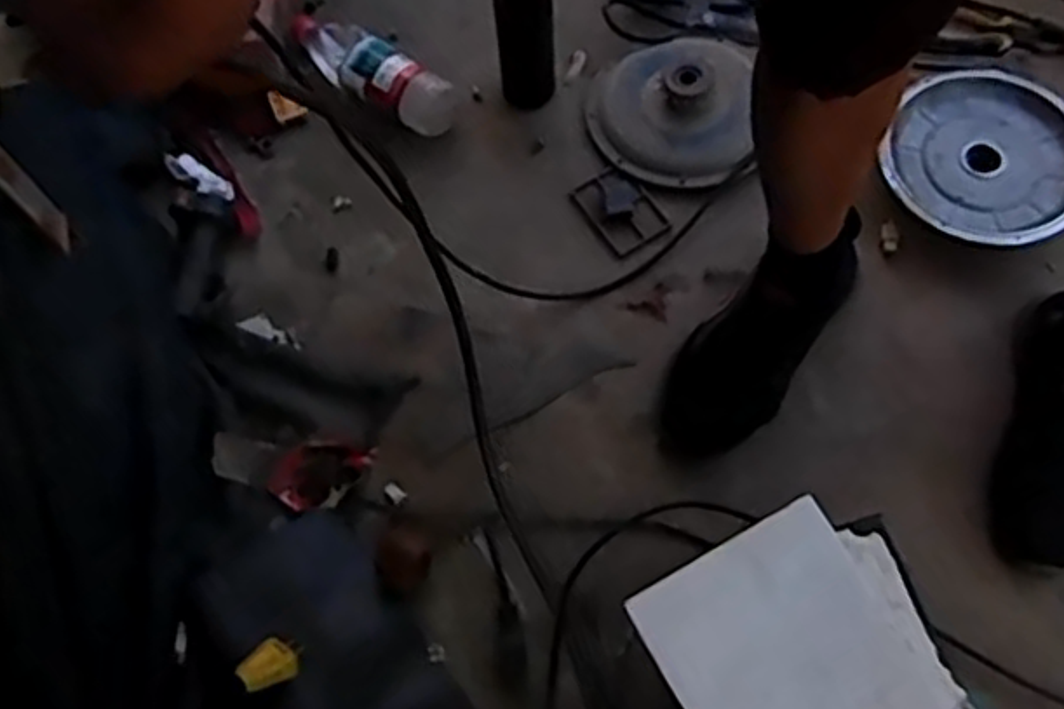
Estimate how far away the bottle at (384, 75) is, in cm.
111.0
